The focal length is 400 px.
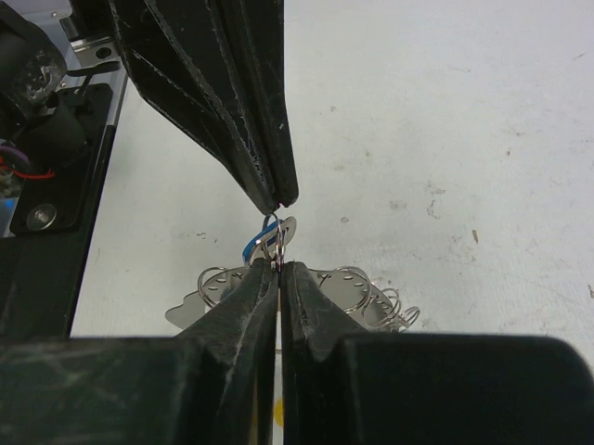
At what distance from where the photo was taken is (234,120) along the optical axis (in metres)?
0.132

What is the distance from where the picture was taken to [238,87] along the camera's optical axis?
0.427 ft

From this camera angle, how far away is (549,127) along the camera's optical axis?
15.37 inches

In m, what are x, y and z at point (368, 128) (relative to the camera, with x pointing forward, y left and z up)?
(0.412, -0.073, 0.096)

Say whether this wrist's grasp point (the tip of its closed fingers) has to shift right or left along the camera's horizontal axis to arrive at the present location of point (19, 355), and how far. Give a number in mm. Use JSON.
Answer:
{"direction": "left", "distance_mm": 16}

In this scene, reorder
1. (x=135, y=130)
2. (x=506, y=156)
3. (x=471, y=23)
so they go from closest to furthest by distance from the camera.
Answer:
(x=506, y=156), (x=135, y=130), (x=471, y=23)

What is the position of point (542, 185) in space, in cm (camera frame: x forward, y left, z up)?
(35.9, -21.7, 3.3)

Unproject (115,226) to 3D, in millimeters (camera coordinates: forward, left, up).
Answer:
(384, 175, -4)

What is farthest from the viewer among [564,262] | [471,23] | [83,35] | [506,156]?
[471,23]

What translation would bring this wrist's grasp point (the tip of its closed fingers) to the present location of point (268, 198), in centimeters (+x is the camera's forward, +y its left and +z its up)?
(0.1, 0.4, 2.7)

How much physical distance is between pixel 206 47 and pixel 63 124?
338 millimetres

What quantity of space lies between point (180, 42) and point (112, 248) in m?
0.302

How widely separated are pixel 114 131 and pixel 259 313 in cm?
43.0

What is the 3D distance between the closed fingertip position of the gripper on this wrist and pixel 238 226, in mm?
225

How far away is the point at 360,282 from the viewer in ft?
1.067

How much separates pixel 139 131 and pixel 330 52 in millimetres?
240

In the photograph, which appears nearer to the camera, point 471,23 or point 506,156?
point 506,156

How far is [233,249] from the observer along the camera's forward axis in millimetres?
357

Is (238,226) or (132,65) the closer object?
(132,65)

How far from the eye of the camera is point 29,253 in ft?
1.224

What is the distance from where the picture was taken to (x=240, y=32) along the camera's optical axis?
12.3 cm

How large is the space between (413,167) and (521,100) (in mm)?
141

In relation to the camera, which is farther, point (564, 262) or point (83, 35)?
point (564, 262)

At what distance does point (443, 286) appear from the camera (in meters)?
0.323

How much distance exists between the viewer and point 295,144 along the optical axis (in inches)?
16.18

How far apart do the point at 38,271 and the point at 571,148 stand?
50.6cm

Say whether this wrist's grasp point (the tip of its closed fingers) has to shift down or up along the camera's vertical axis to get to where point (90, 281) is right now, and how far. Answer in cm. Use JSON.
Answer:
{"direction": "down", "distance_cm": 3.5}
